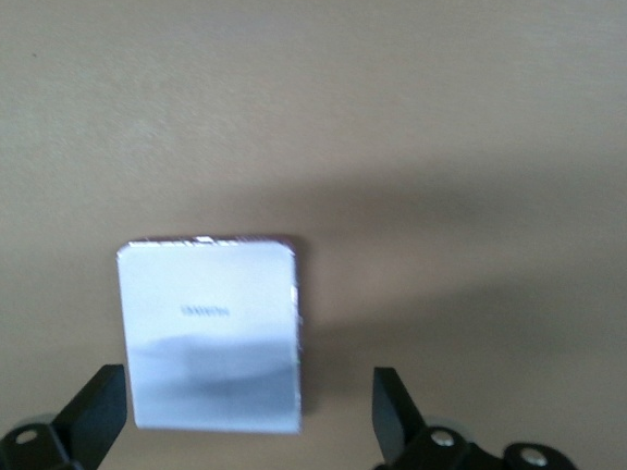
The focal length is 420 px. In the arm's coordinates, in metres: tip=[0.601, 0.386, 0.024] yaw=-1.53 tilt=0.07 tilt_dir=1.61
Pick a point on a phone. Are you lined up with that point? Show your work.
Phone: pixel (211, 332)
Spot straight below the gripper: (258, 361)
Offset right in the picture ≈ -0.019 m
Offset up in the picture ≈ 0.013 m
Picture right, in the arm's axes = (cos(yaw), sin(yaw)) = (cos(-1.53), sin(-1.53)) = (0.041, -0.999)
Picture up, in the arm's axes = (-sin(yaw), cos(yaw)) = (0.999, 0.041)
Move = offset right * picture right + offset up * picture up = -0.019 * (0.041, -0.999) + 0.013 * (0.999, 0.041) = (0.012, 0.020) m
Target = tip + move = (0.601, 0.386) + (0.012, 0.020) = (0.613, 0.406) m
Length of the move = sqrt(0.012^2 + 0.020^2) = 0.023 m
Lined up (within 0.02 m)? 0.023 >= 0.02, so no
